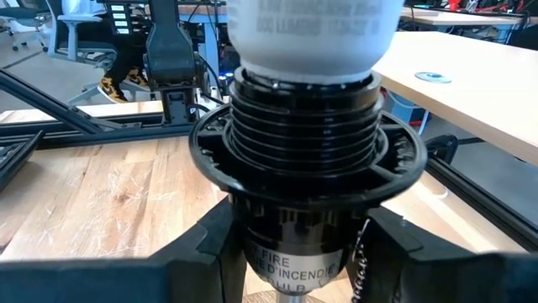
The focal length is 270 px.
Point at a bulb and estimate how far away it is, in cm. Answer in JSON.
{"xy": [307, 41], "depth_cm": 5.6}
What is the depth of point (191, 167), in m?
0.383
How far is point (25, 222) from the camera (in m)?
0.290
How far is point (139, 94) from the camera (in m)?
1.253
